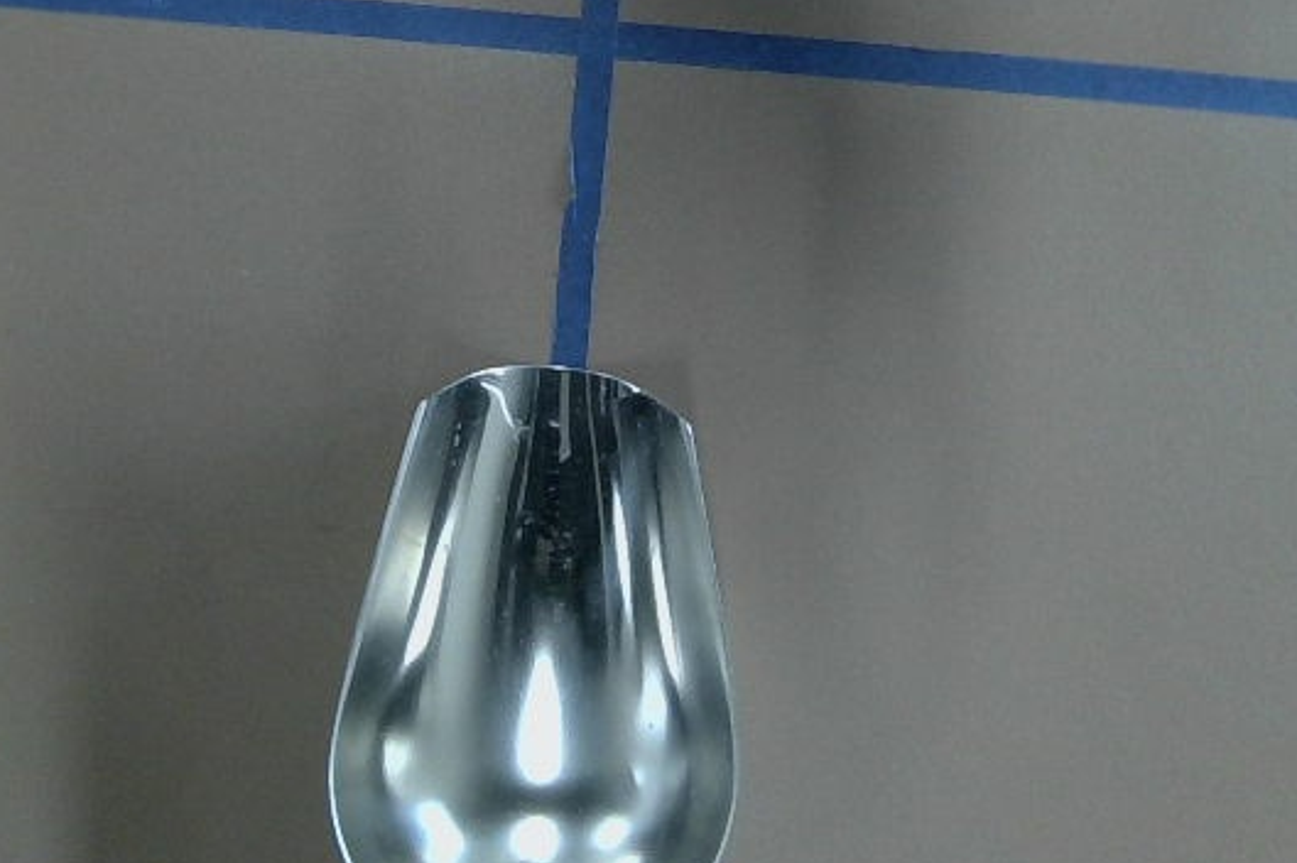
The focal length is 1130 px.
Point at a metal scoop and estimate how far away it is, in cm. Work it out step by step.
Location: (535, 744)
Edge pixels: (354, 649), (732, 733)
Size in the image = √((732 - 354)² + (733 - 649)²) = 387 px
True size ≈ 9.7 cm
Depth = focal length × true size / size in the image = 1130 × 9.7 / 387 = 28.3 cm
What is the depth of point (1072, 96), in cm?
30.5
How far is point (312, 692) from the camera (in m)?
0.306
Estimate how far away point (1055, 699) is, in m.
0.308
